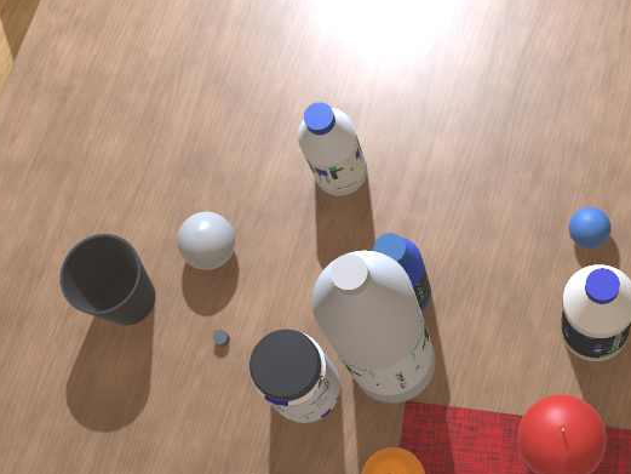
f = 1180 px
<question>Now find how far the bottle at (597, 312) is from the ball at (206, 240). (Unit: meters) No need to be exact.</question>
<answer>Best guess: 0.4 metres.</answer>
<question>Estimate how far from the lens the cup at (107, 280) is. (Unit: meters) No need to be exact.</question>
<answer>That's 1.3 metres.</answer>
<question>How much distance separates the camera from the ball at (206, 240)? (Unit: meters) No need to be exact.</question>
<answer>Roughly 1.2 metres.</answer>
